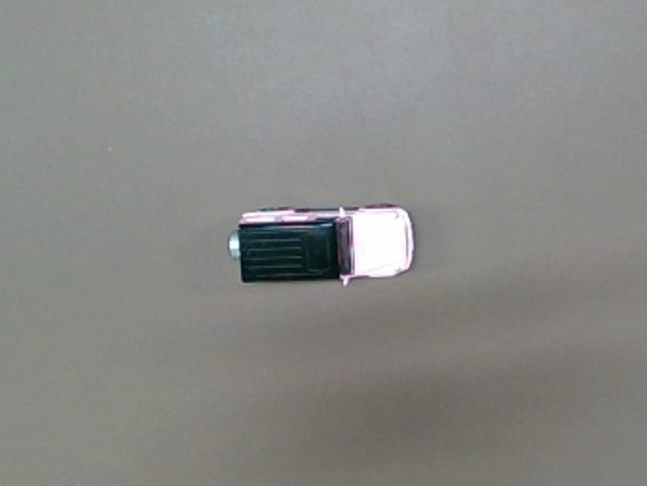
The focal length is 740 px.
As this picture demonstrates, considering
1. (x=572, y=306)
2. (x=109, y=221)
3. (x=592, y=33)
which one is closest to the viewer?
(x=592, y=33)

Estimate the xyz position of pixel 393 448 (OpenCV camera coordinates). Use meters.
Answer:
(0.057, 0.165, 0.592)

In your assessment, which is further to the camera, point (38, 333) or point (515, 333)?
point (38, 333)

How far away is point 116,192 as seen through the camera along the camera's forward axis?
58.8 cm

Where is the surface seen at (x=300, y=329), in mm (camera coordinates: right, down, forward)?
(-16, 67, 587)

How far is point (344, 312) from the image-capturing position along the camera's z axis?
0.580 metres

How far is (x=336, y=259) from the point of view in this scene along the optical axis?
1.736 feet

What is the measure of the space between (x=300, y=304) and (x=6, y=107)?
26.7 centimetres

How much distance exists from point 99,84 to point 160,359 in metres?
0.217

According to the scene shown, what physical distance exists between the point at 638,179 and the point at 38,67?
0.459 meters

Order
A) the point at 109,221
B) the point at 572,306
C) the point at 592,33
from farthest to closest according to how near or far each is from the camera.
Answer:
1. the point at 109,221
2. the point at 572,306
3. the point at 592,33

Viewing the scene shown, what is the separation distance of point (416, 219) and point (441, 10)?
15.6cm

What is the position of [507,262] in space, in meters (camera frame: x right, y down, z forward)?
(0.142, 0.015, 0.555)

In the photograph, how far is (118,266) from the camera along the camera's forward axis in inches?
23.54

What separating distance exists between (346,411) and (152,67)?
0.303 metres

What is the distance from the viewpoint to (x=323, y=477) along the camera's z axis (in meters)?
0.604

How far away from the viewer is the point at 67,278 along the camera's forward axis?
60.5cm

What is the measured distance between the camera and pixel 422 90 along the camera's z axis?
543 millimetres

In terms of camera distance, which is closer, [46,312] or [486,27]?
[486,27]

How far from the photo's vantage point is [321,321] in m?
0.583

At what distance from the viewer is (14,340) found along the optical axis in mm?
619

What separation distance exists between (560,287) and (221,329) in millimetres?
267

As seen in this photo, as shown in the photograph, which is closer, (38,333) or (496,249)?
(496,249)
